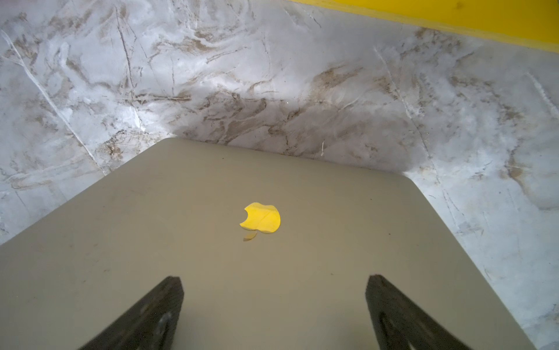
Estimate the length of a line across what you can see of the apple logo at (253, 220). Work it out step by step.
Actual span ≈ 3.1 cm
Opposite edges: (240, 225), (278, 212)
Apparent span = √((278 - 240)² + (225 - 212)²) = 40 px
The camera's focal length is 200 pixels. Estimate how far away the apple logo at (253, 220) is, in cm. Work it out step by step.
Distance = focal length × actual span / apparent span = 200 × 3.1 / 40 = 15.5 cm
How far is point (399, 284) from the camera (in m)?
0.112
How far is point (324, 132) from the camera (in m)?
0.240
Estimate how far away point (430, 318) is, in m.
0.067
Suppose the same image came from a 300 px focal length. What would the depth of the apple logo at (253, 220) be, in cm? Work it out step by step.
Distance = focal length × actual span / apparent span = 300 × 3.1 / 40 = 23.2 cm
